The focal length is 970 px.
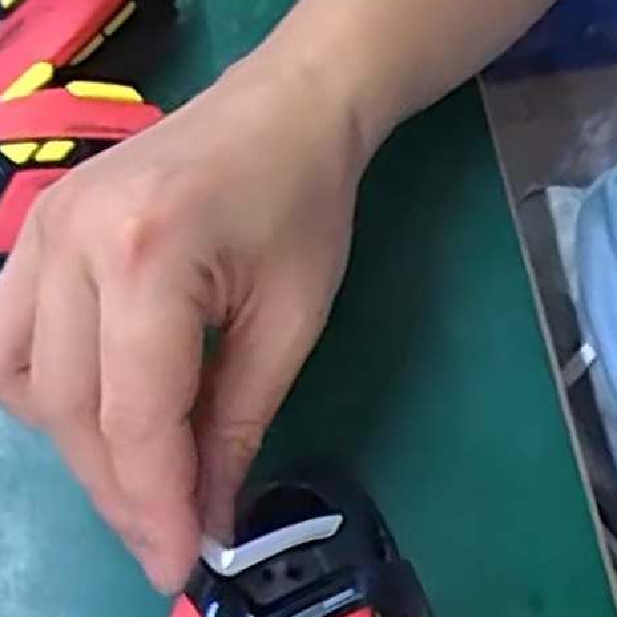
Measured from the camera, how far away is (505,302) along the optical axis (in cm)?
34.9

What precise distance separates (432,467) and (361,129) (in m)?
0.114

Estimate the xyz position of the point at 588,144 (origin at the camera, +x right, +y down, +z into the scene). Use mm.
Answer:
(344, -202, 1176)

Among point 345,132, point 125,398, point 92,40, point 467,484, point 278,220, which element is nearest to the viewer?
point 125,398

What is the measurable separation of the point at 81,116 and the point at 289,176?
122 mm

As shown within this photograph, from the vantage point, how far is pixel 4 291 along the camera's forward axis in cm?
26.3

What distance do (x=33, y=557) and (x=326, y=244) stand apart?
13.8 cm

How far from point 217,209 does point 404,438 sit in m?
0.120

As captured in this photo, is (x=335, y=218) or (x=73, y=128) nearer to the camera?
(x=335, y=218)

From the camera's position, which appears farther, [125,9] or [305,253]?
[125,9]

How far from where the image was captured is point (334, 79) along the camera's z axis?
0.283m

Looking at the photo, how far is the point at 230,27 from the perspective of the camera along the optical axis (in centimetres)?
40.1

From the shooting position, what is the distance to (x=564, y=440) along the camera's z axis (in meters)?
0.330

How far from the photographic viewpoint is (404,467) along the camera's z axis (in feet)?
1.050

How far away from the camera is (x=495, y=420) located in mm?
331

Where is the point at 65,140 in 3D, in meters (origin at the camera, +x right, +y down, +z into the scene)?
(-0.085, -0.059, 0.339)

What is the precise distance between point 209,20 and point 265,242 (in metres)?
0.182

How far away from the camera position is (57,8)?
0.357m

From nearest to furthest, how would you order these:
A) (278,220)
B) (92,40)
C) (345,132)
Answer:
(278,220) → (345,132) → (92,40)

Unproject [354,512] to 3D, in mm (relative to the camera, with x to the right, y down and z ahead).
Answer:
(15, 64, 305)

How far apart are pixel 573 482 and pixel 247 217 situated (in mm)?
152

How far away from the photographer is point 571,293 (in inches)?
18.42
